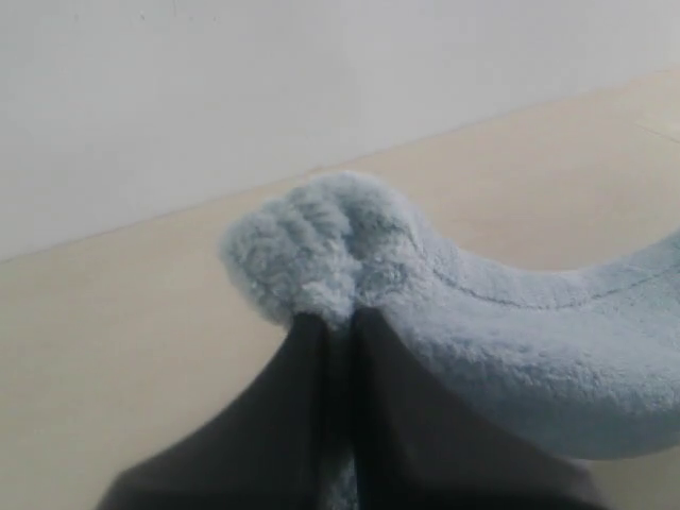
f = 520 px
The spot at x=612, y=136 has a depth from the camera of 94.8 centimetres.
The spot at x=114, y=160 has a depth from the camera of 72.6 centimetres.
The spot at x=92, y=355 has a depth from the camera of 58.5 centimetres.
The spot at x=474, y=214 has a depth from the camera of 77.1 centimetres.
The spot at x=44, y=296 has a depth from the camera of 66.9 centimetres.
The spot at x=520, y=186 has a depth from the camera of 82.8 centimetres.
